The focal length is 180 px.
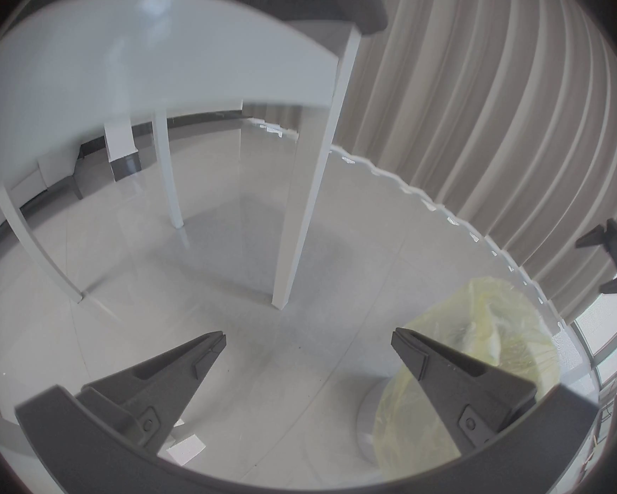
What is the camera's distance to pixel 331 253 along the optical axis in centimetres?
53.2

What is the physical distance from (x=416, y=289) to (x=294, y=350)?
0.403 meters

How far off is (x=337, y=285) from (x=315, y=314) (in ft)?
0.332

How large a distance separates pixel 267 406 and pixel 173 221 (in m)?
0.504

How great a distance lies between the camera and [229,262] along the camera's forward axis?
0.431 metres

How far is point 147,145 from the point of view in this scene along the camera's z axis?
0.829 m

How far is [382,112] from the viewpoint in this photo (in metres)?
0.977

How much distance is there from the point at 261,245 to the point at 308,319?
235mm

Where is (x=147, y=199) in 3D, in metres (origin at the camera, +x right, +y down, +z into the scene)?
(-0.576, -0.167, 0.509)

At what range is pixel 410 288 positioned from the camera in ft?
1.648

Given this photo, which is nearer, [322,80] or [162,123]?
[322,80]

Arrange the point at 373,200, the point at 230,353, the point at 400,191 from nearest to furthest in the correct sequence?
the point at 230,353 < the point at 373,200 < the point at 400,191

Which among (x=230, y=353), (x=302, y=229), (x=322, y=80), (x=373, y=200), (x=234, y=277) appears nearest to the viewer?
(x=322, y=80)

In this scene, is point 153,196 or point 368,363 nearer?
point 368,363

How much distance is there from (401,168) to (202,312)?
1324 millimetres

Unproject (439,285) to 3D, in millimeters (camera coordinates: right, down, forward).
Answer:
(446, 133, 538)

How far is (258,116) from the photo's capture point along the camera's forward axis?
4.924ft

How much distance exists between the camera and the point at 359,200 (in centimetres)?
80.2

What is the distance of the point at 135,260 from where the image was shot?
0.355m

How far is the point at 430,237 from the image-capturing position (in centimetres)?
73.9

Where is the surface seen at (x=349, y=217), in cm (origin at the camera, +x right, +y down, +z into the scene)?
(15.8, -11.0, 68.5)

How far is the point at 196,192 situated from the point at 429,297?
861 millimetres
